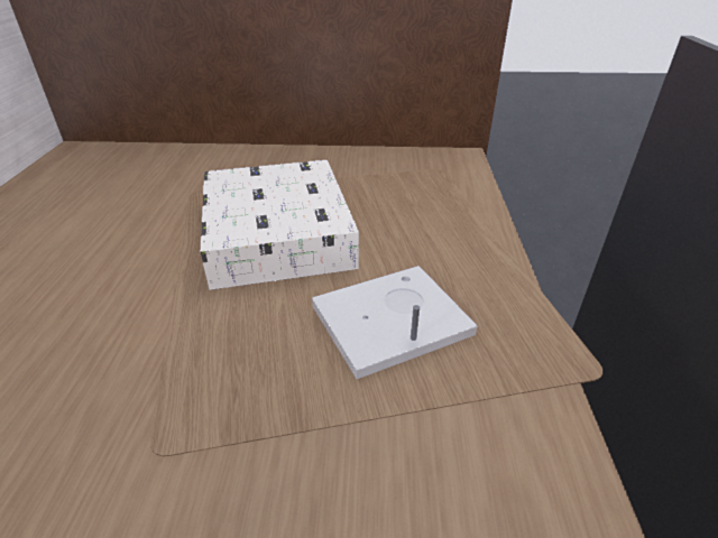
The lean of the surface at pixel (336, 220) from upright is 90°.
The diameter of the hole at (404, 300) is 4.6 cm.
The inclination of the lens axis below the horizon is 37°.
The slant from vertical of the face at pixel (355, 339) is 90°.
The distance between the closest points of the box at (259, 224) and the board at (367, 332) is 4.4 cm.
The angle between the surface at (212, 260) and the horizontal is 90°.
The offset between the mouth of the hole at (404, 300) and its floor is 0.3 cm.
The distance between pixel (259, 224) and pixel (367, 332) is 20.7 cm.
